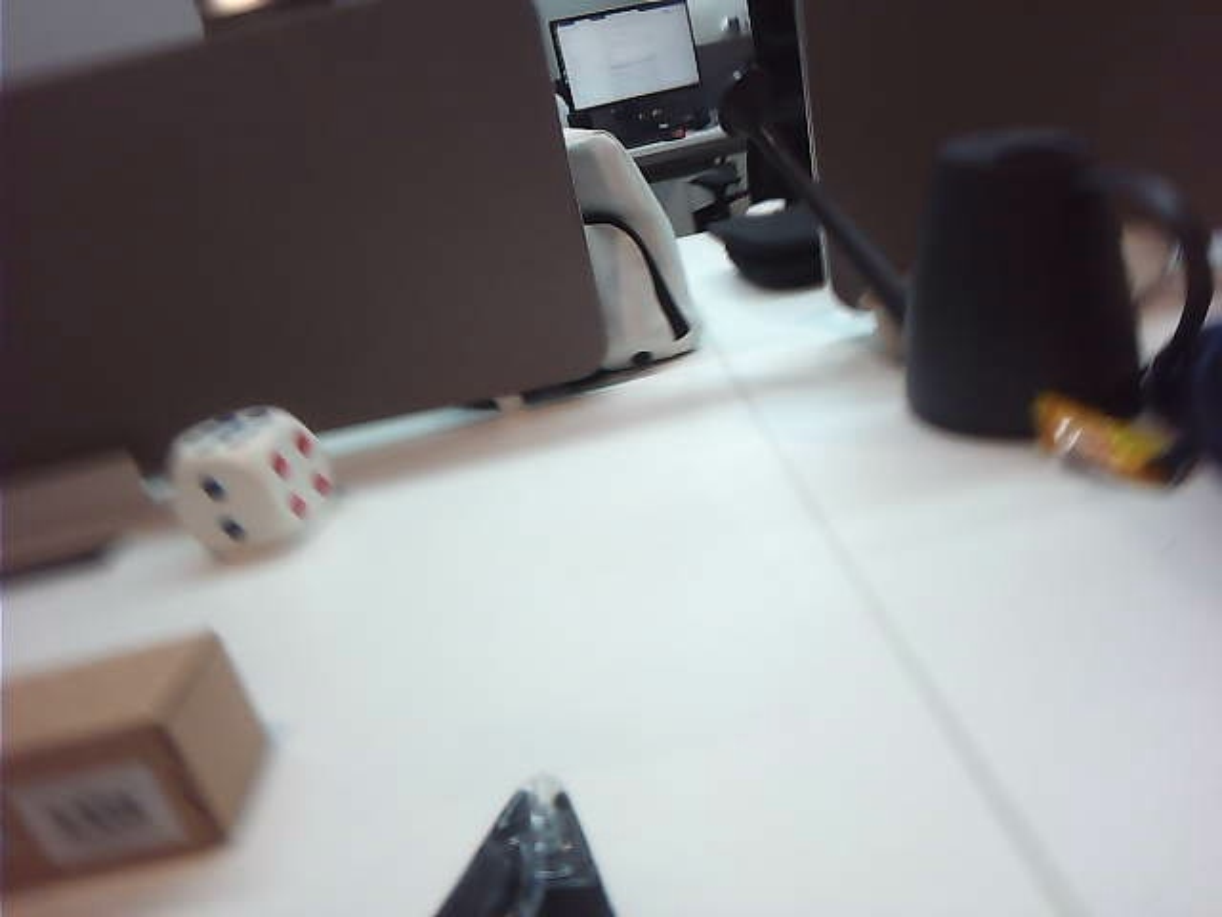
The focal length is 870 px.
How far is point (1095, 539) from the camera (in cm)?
41.8
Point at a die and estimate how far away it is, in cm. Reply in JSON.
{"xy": [249, 469], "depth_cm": 59.6}
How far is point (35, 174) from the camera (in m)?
0.66
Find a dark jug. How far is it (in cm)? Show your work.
Position in the image: (1016, 310)
Edges: (922, 416), (980, 133)
Apparent size = √((980 − 922)² + (416 − 133)²) = 289 px
Actual size ≈ 17.5 cm
Distance from the camera = focal length × actual size / apparent size = 870 × 17.5 / 289 = 52.7 cm
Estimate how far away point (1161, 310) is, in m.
0.68
